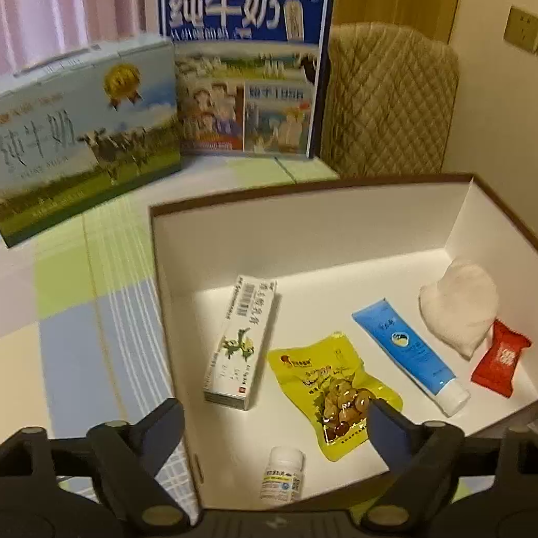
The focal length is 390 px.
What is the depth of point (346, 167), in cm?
71.2
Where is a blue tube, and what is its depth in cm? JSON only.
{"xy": [411, 355], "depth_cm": 34.8}
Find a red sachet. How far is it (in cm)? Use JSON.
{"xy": [501, 357], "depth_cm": 33.1}
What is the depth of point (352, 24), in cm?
55.8
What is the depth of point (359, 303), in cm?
39.8
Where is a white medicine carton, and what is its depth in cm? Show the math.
Position in the image: (241, 341)
Edge pixels: (221, 336), (263, 347)
Apparent span = √((263 − 221)² + (347 − 336)²) = 43 px
Physical span ≈ 3.7 cm
Distance from the camera = focal length × physical span / apparent span = 390 × 3.7 / 43 = 33.6 cm
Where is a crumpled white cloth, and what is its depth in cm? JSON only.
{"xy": [460, 303], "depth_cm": 35.7}
